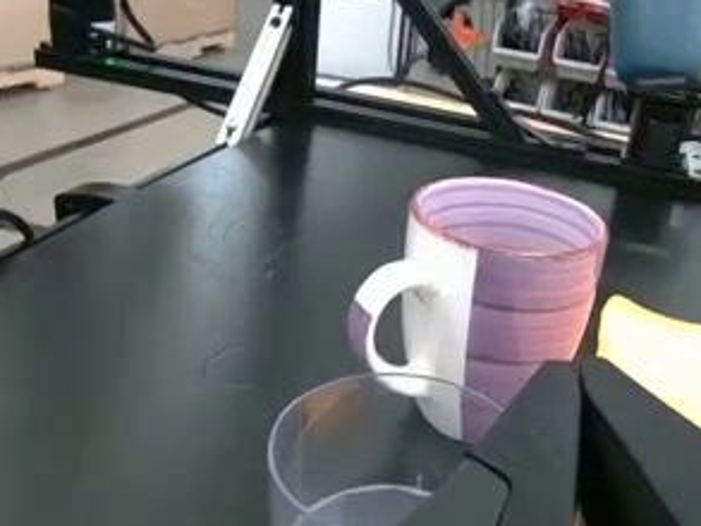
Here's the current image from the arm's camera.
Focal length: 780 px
The camera is separated from pixel (x=61, y=202) by 57.0 centimetres.
The camera is separated from pixel (x=151, y=491) by 31.5 centimetres.
The camera is separated from pixel (x=410, y=314) by 32.1 centimetres.
The camera is separated from pixel (x=96, y=352) by 39.9 centimetres.
